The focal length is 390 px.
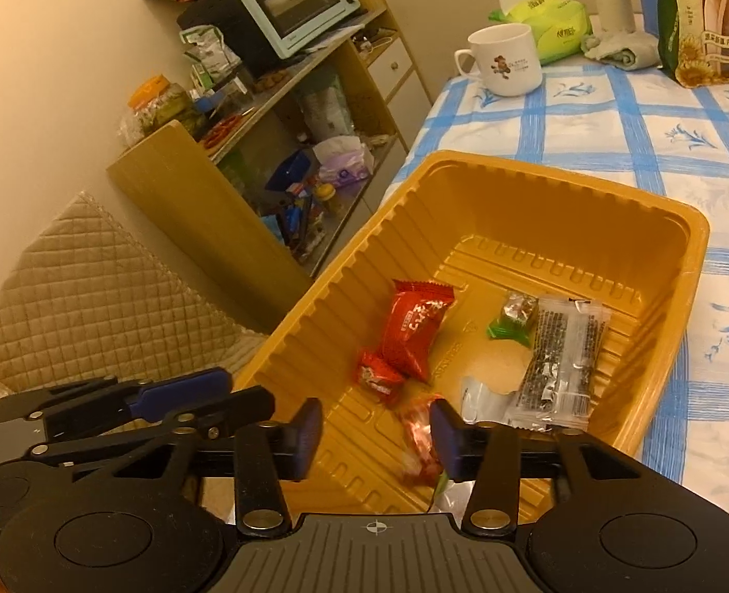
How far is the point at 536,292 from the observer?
0.825ft

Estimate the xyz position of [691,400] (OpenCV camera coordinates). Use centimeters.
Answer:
(18.9, 5.8, 15.8)

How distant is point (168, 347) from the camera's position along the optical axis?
0.764 meters

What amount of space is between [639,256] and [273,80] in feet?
2.821

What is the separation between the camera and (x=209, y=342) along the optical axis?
0.845 meters

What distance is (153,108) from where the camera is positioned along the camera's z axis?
71.5 centimetres

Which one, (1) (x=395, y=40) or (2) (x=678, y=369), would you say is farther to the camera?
(1) (x=395, y=40)

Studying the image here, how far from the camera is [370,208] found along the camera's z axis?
40.90 inches

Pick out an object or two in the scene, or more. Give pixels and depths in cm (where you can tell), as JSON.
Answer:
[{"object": "torn clear wrapper", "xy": [480, 397]}, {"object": "blurred red candy", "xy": [419, 438], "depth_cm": 21.7}]

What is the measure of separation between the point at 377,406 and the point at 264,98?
72.6cm

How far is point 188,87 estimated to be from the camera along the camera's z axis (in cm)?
91.0

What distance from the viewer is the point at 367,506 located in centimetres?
21.5

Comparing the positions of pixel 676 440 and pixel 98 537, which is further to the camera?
pixel 676 440

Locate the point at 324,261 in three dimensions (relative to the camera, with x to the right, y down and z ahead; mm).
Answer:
(-93, -82, 905)

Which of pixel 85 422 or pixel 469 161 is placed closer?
pixel 85 422

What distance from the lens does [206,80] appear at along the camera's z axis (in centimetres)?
88.2

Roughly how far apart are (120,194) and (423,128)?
78.4 centimetres

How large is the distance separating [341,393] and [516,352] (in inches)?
4.95
